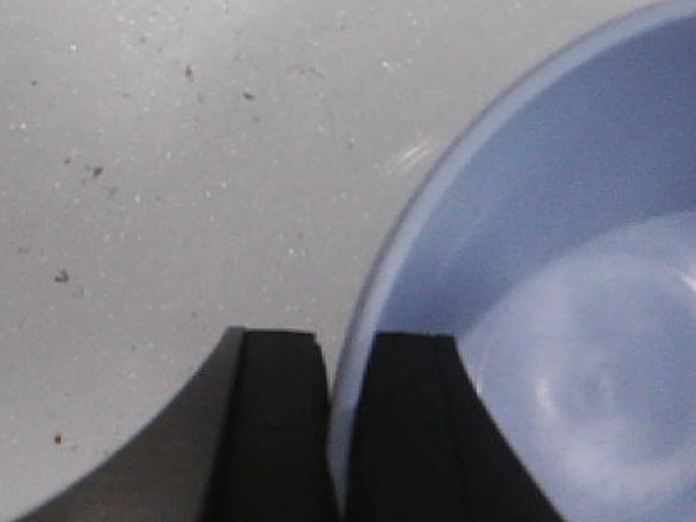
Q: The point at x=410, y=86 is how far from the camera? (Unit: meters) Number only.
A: 0.171
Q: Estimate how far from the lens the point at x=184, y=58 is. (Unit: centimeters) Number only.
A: 16.8
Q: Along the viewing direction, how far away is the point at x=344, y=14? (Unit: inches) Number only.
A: 6.7
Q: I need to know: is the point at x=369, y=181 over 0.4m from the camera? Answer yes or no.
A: no
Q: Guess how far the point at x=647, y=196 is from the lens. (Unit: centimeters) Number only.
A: 15.6
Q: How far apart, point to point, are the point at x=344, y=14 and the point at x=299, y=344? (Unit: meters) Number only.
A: 0.085
